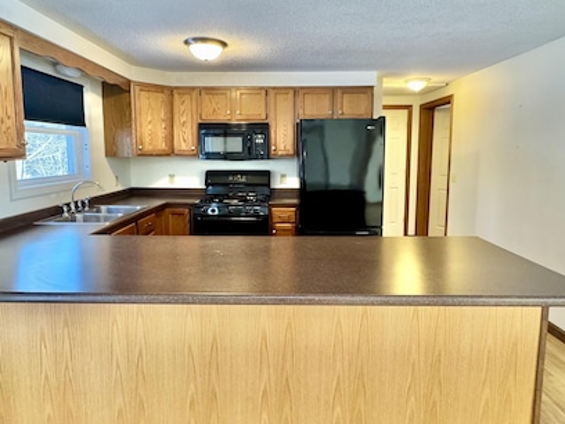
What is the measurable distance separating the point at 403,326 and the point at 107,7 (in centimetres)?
231

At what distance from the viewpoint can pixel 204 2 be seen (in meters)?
1.96

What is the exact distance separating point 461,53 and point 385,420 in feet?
9.45

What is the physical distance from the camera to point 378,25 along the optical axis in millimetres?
2363

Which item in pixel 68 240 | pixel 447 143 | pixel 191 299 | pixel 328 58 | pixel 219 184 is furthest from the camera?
pixel 447 143

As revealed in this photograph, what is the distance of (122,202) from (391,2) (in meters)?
3.07

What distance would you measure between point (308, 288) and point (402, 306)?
43 cm

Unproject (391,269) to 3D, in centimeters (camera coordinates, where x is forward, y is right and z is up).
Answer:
(163, 47, -24)

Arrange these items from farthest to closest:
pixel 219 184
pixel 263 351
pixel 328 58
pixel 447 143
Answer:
1. pixel 447 143
2. pixel 219 184
3. pixel 328 58
4. pixel 263 351

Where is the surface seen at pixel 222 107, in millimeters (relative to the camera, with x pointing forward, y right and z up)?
(3865, -652, 1134)

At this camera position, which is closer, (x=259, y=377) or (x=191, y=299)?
(x=191, y=299)

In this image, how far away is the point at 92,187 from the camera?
3.40m

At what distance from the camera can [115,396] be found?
1657 millimetres

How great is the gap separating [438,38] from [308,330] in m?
2.33

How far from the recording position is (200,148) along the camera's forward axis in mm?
3844

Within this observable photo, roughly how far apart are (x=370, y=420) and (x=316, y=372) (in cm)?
33

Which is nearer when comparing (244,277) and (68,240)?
(244,277)

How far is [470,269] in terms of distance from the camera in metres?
1.63

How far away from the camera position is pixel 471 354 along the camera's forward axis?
1598 millimetres

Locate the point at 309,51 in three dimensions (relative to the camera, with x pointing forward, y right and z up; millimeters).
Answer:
(3008, 223, 1354)

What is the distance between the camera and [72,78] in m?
3.06

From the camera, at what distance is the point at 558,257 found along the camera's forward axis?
2.76 m

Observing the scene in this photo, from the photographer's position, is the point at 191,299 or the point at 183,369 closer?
the point at 191,299
